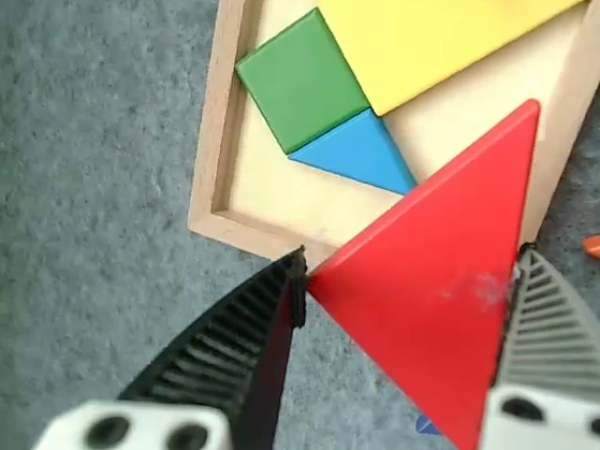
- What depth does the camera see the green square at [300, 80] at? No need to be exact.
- Measured from the camera, the green square at [300, 80] is 6 inches away.
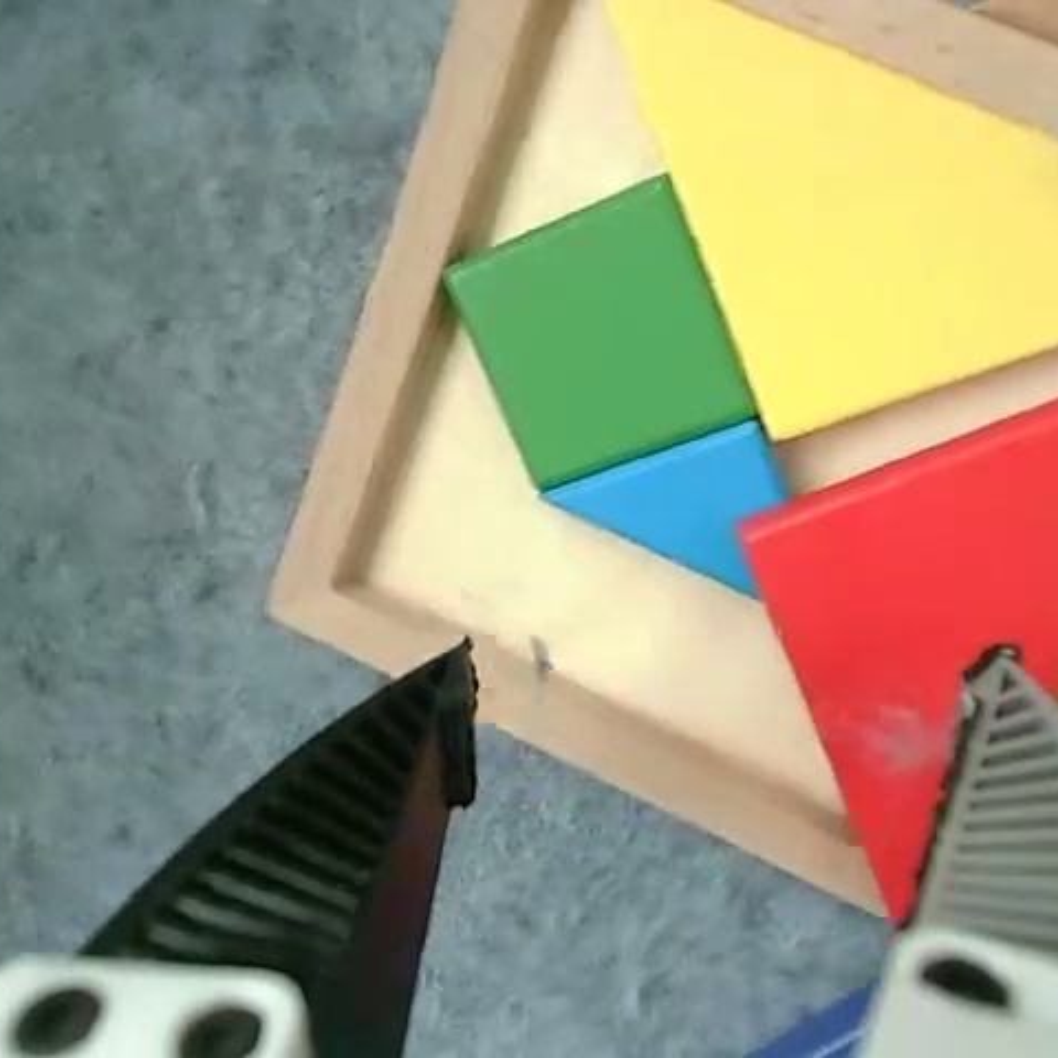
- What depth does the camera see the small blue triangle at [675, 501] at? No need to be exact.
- Measured from the camera, the small blue triangle at [675, 501] is 6 inches away.
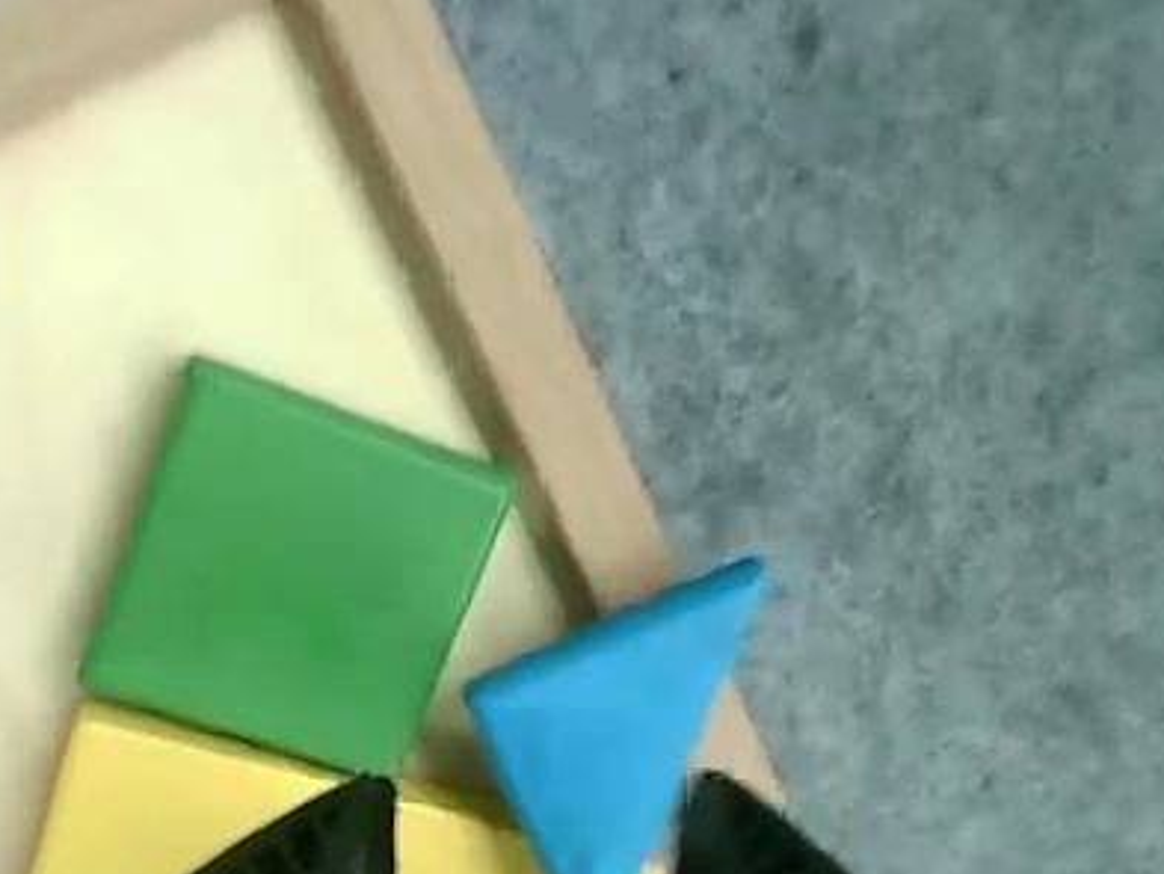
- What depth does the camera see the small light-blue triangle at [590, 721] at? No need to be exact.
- Measured from the camera, the small light-blue triangle at [590, 721] is 5 inches away.
